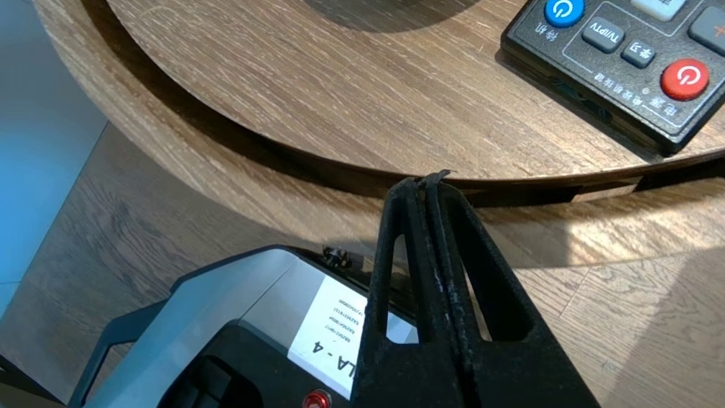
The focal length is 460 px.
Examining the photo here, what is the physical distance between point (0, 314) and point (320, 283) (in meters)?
0.920

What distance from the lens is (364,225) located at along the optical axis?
5.67 inches

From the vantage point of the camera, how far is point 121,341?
2.021ft

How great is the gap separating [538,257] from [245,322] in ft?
1.570

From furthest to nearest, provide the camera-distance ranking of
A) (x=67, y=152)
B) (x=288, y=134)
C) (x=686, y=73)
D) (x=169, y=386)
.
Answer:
(x=67, y=152) → (x=169, y=386) → (x=288, y=134) → (x=686, y=73)

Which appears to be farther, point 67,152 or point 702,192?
point 67,152

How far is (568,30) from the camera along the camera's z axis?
4.55 inches

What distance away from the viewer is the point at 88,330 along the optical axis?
3.100 ft

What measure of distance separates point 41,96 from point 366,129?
2.866 feet

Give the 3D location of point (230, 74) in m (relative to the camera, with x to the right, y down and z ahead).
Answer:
(-0.047, -0.046, 0.161)

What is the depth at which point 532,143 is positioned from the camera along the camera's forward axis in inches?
5.13

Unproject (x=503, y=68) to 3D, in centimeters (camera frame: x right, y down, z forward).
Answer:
(4.1, -4.0, 13.5)

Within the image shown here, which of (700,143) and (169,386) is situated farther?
(169,386)

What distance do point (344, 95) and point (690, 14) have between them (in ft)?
0.306

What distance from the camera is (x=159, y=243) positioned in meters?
0.916

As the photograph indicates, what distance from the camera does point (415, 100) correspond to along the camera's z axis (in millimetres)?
142

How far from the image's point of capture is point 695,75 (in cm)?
10.4

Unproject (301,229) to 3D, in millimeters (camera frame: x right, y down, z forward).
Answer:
(-20, 8, 149)

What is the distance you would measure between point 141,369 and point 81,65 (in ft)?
1.717

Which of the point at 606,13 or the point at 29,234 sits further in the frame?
the point at 29,234

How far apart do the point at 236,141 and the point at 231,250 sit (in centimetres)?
73.4

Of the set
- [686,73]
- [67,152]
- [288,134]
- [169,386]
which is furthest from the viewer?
[67,152]

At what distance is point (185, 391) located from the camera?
59.6 centimetres
